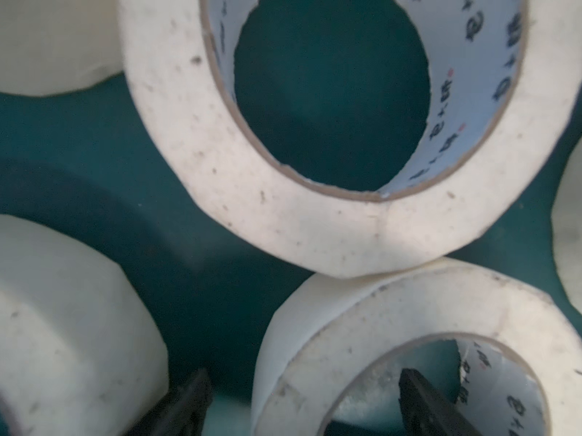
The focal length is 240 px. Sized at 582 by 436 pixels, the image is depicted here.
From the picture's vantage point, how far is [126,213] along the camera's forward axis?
88 millimetres

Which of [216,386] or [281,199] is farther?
[216,386]

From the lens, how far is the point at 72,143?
85 mm

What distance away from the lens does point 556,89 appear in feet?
0.204

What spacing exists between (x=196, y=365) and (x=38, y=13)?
0.115 m

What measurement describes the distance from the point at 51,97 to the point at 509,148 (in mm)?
139

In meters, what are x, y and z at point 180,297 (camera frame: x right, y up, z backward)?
(-0.040, -0.028, -0.091)

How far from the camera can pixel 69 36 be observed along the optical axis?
0.256ft

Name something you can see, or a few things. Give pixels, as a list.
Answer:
- cream masking-tape roll [450, 313]

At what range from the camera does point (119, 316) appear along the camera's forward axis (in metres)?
0.078

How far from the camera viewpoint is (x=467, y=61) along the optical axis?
0.244 feet

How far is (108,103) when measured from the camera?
0.085 meters

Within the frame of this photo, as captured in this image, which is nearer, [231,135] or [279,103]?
[231,135]

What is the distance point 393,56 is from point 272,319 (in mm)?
101

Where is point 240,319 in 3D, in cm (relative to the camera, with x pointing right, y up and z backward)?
(-1.9, -3.6, -9.3)

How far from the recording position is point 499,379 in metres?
0.082

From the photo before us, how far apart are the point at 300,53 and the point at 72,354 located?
0.351 ft
